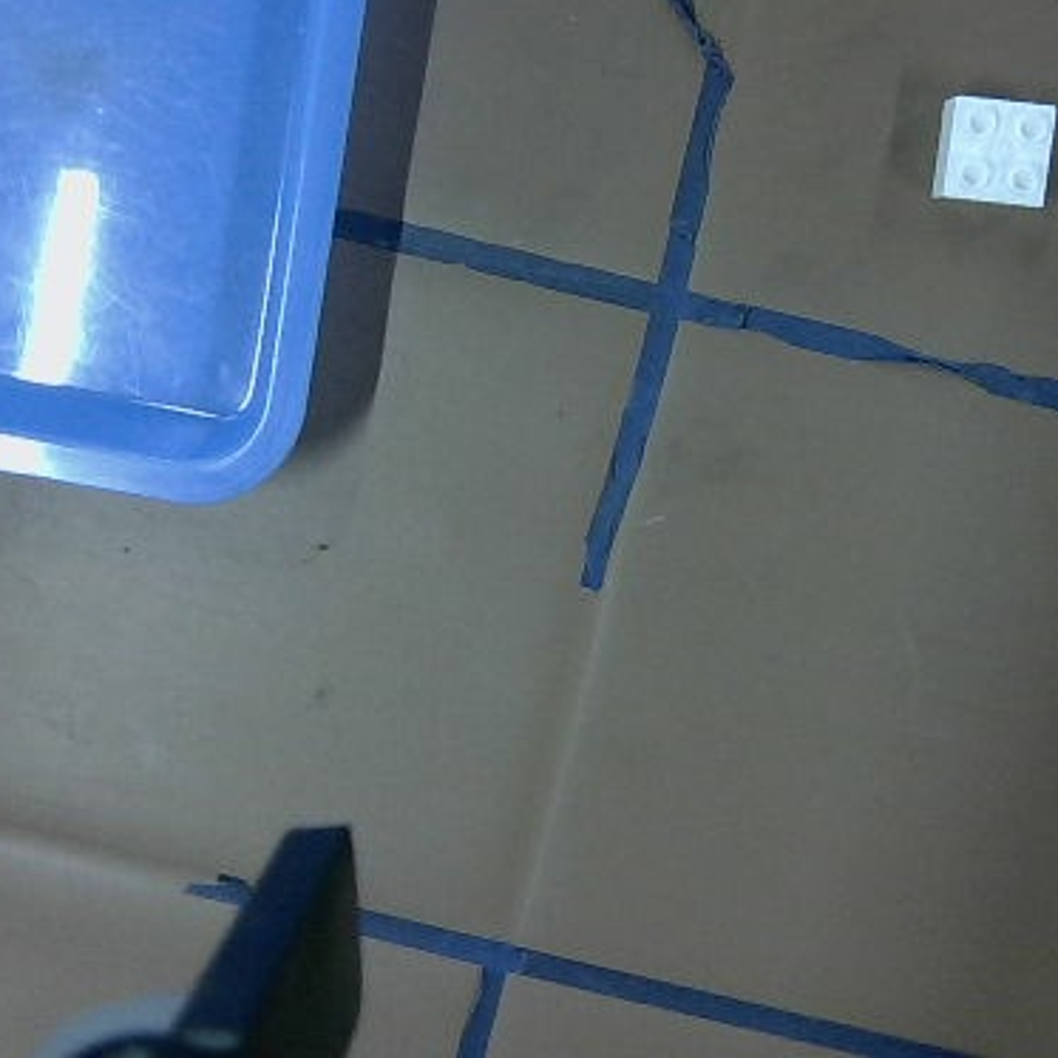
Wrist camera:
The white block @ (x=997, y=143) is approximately 3.4 cm in width.
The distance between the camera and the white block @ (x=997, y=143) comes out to 40.6 cm.
